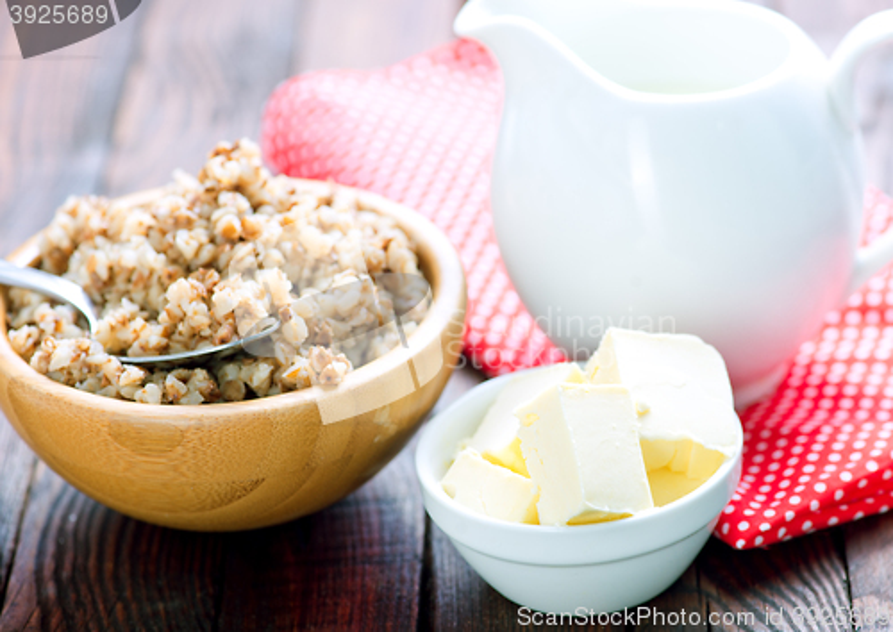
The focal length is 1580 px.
Operator: Estimate how far from the lens the butter cube near (670, 386) is.
Robot: 475 millimeters
Operator: The small white bowl near (567, 548) — how wide is it in reality?
Robot: 79 millimeters
Operator: How long do you think the butter cube near (670, 386) is?
Robot: 50 millimeters
Operator: How wide should I open the fingers to get around the butter cube near (670, 386)?
Robot: 34 millimeters
Operator: Measure the small white bowl near (567, 548) to the butter cube near (670, 386), straight line.
Robot: 63 millimeters
Operator: what depth is the small white bowl near (567, 548) at
Robot: 444 millimeters
